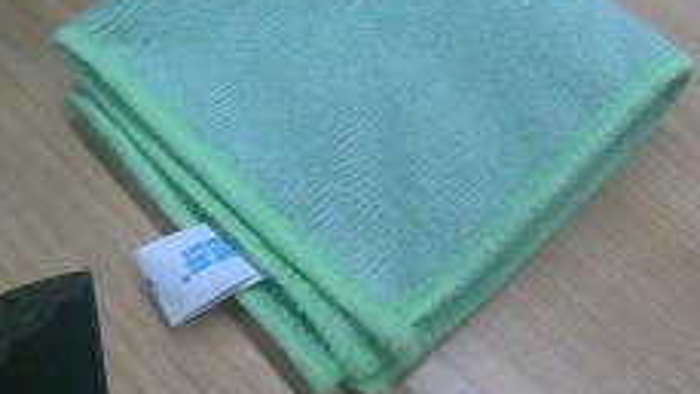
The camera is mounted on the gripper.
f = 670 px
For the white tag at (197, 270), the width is 20 mm.
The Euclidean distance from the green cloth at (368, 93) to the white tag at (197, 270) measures 60 mm.
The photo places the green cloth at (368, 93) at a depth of 166 mm.
